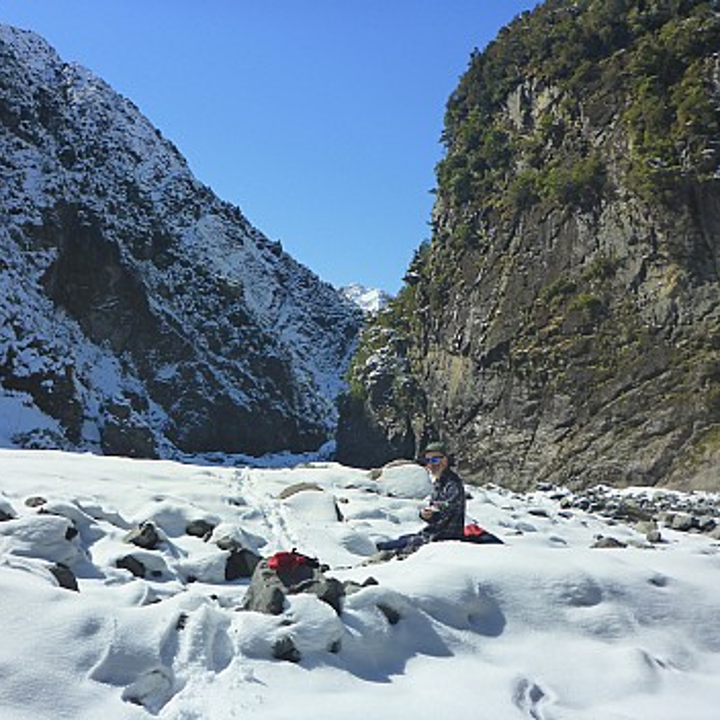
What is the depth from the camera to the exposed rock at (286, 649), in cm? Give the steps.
Opposite edges: (272, 653), (301, 653)
True size across the view ≈ 17.6 cm
Size in pixels = 301 - 272 = 29 px
Focal length ≈ 700 px
Depth = focal length × true size / size in pixels = 700 × 17.6 / 29 = 424.8 cm
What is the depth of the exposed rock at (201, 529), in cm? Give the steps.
Opposite edges: (186, 525), (213, 532)
True size across the view ≈ 30.7 cm
Size in pixels = √((213 - 186)² + (532 - 525)²) = 28 px
Depth = focal length × true size / size in pixels = 700 × 30.7 / 28 = 767.5 cm
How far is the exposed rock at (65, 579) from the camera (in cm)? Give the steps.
Opposite edges: (58, 563), (75, 591)
True size across the view ≈ 24.6 cm
Size in pixels = √((75 - 58)² + (591 - 563)²) = 33 px
Depth = focal length × true size / size in pixels = 700 × 24.6 / 33 = 521.8 cm
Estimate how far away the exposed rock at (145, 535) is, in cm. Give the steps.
Opposite edges: (128, 542), (152, 522)
True size across the view ≈ 31.4 cm
Size in pixels = √((152 - 128)² + (542 - 522)²) = 31 px
Depth = focal length × true size / size in pixels = 700 × 31.4 / 31 = 709.0 cm
